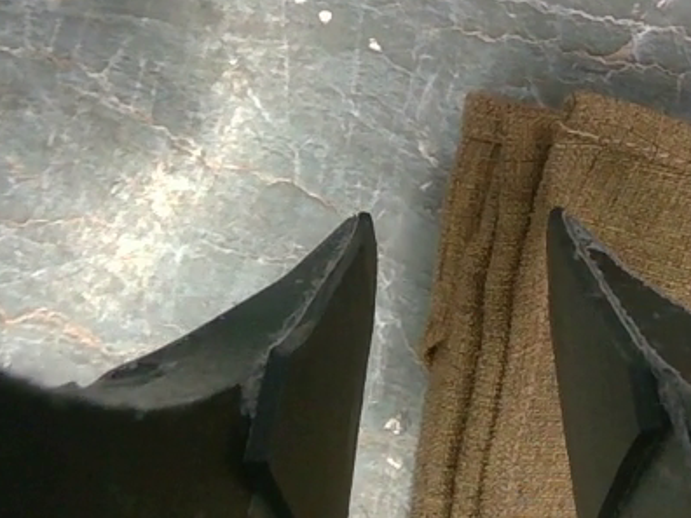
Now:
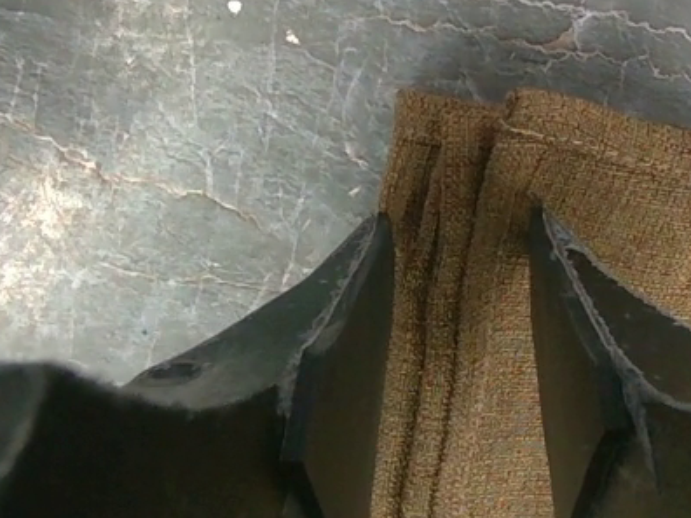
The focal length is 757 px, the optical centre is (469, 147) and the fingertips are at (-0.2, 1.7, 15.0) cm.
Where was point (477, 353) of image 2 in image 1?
[529, 338]
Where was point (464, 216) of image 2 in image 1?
[520, 209]
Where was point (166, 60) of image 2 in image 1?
[264, 62]
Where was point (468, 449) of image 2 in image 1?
[518, 428]
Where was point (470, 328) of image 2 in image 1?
[523, 315]
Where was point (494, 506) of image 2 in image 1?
[542, 487]
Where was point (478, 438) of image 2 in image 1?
[528, 419]
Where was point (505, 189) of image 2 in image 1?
[561, 186]
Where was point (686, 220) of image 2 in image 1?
out of view
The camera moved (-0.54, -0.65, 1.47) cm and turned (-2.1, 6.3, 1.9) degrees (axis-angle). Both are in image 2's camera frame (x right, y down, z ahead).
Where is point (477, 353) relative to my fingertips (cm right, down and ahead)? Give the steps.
In image 1: (529, 338)
Lens distortion: small
With the camera's turn undone = (529, 338) rotated by (2.1, -6.3, -1.9) degrees = (451, 307)
Shift in y = 307 - 353 = -46 px
Pixels from centre = 307 - 147 = 160 px
Depth = (focal length * move down - pixels from centre * move ahead) / shift = (757 * (-0.65) - 160 * 1.47) / (-46) = (-492.05 - 235.2) / (-46) = -727.25 / (-46) = 15.8 cm
Right of the camera = (x - centre x) * depth / focal length = (477 - 469) * 15.8 / 757 = 0.2 cm
Down from the camera = (y - centre y) * depth / focal length = (353 - 147) * 15.8 / 757 = 4.3 cm
From the fingertips = (right, down, depth) - fingertips = (0.2, 4.3, 15.8) - (-0.2, 1.7, 15.0) = (0.4, 2.6, 0.8) cm
Between the fingers? no
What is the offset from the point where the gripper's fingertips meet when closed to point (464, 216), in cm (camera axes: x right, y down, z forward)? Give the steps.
In image 1: (520, 209)
Lens distortion: small
With the camera's turn undone = (520, 209) rotated by (2.1, -6.3, -1.9) degrees = (438, 181)
Shift in y = 181 - 216 = -35 px
Pixels from centre = 181 - 147 = 34 px
Depth = (focal length * move down - pixels from centre * move ahead) / shift = (757 * (-0.65) - 34 * 1.47) / (-35) = (-492.05 - 49.98) / (-35) = -542.03 / (-35) = 15.5 cm
Right of the camera = (x - centre x) * depth / focal length = (464 - 469) * 15.5 / 757 = -0.1 cm
Down from the camera = (y - centre y) * depth / focal length = (216 - 147) * 15.5 / 757 = 1.4 cm
From the fingertips = (right, down, depth) - fingertips = (-0.1, 1.4, 15.5) - (-0.2, 1.7, 15.0) = (0.1, -0.3, 0.5) cm
Between the fingers? maybe
